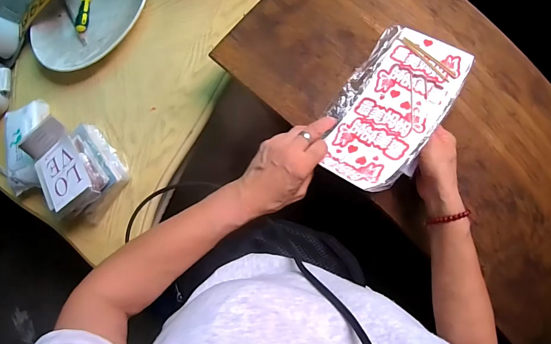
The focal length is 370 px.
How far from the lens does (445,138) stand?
0.417m

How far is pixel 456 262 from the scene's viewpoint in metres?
0.376

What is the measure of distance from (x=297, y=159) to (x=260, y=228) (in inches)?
3.69

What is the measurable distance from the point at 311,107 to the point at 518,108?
1.048 feet

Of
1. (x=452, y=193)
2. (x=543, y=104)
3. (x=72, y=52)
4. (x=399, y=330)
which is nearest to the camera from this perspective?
(x=399, y=330)

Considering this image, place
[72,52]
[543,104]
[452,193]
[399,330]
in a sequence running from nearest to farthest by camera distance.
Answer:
1. [399,330]
2. [452,193]
3. [543,104]
4. [72,52]

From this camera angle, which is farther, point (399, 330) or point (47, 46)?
point (47, 46)

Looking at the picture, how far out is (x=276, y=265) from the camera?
0.371m

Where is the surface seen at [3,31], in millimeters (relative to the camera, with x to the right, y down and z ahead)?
(-639, -349, 649)

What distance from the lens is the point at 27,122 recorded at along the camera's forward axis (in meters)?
0.606

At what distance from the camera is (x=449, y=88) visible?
16.81 inches

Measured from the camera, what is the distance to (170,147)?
63.1 centimetres

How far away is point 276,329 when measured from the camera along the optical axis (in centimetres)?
23.4

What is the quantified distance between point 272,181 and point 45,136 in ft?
1.447

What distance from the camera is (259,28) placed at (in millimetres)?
517

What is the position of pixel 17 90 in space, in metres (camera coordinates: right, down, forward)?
(-0.604, -0.203, 0.693)

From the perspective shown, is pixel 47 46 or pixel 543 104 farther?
pixel 47 46

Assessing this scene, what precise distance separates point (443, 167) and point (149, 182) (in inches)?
19.20

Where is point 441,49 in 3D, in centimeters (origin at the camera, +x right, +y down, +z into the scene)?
(22.8, -17.0, 44.9)

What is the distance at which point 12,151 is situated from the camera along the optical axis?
0.603m

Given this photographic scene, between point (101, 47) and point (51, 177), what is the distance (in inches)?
11.18

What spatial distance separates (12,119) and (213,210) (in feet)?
1.779
